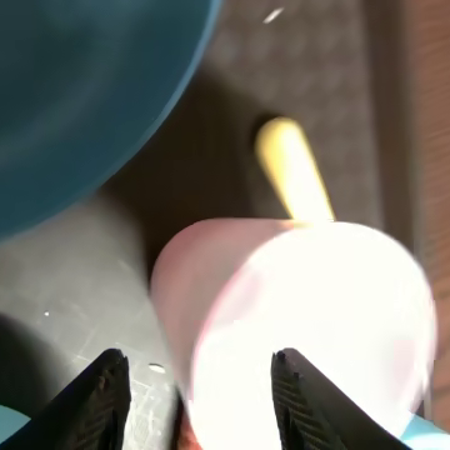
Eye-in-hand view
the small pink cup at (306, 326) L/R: right
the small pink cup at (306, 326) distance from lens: 11cm
